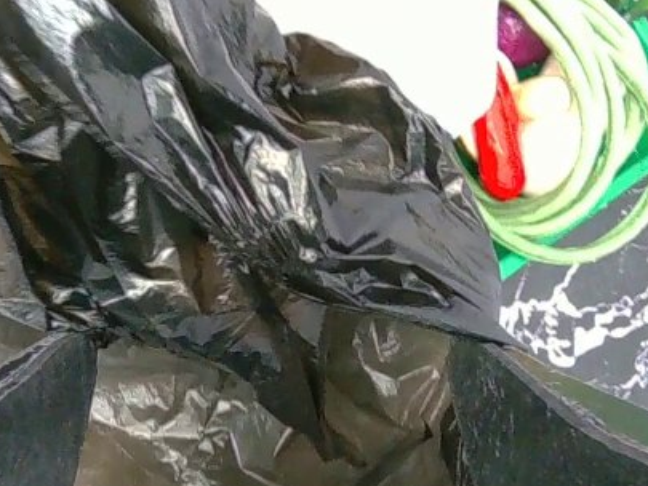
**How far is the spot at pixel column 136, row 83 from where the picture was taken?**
It's about 4.7 in away.

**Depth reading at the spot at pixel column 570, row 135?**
About 16.6 in from the camera.

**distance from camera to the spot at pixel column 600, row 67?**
The spot at pixel column 600, row 67 sits about 15.9 in away.

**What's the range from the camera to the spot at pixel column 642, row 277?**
That's 19.8 in.

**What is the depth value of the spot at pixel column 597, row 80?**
It's roughly 15.6 in from the lens.

